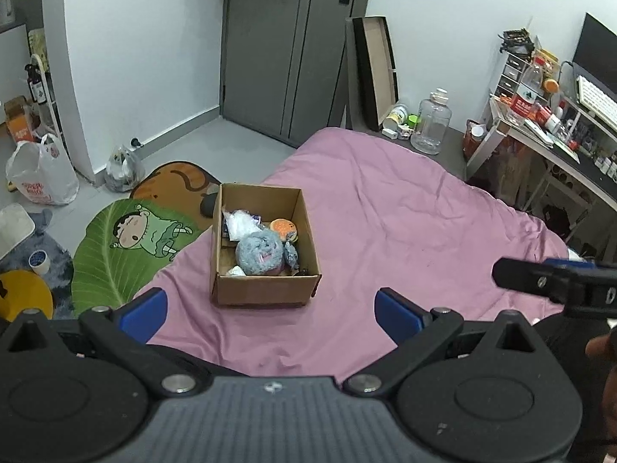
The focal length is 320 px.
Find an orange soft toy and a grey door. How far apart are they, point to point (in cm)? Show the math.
Orange soft toy: at (284, 229), depth ≈ 57.4 cm
Grey door: at (288, 36), depth ≈ 136.0 cm
Gap across the image ≈ 88.3 cm
Depth gap = 136.0 − 57.4 = 78.6 cm
Distance = √(gap across the image² + depth gap²) = √(88.3² + 78.6²) = 118.2 cm
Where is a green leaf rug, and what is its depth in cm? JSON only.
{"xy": [135, 246], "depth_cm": 109.3}
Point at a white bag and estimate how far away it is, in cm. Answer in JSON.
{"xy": [240, 224], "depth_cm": 53.6}
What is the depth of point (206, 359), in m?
0.424
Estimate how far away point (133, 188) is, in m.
1.316
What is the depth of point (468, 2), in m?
0.832
